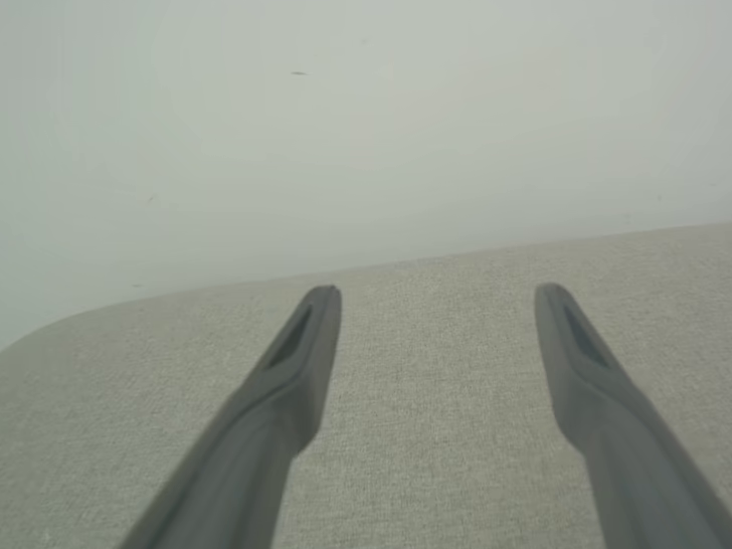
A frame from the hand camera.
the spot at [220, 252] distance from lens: 66.4 cm
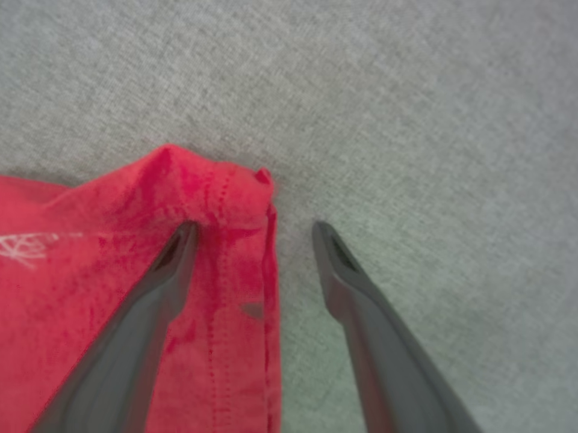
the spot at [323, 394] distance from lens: 10.9 cm
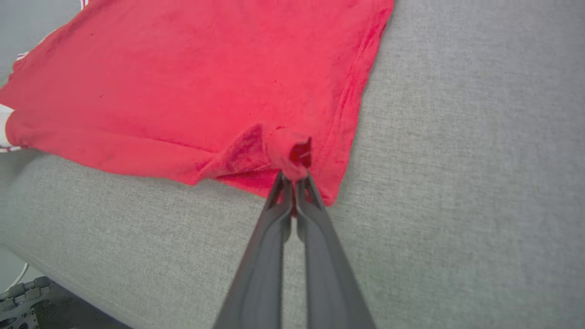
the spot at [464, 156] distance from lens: 13.9 cm
